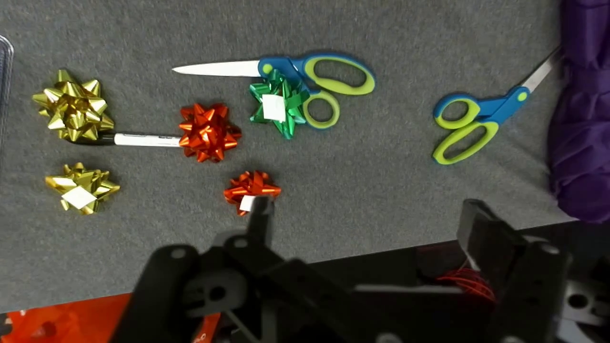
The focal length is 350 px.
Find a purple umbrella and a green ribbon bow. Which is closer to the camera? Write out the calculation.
Purple umbrella: at (579, 129), depth ≈ 38.4 cm
Green ribbon bow: at (276, 86), depth ≈ 34.8 cm
Compare the depths: 34.8 < 38.4
Answer: green ribbon bow
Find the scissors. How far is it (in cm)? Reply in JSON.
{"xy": [295, 68], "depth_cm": 35.6}
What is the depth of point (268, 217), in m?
0.135
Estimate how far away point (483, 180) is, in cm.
46.5
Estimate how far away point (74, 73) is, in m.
0.348
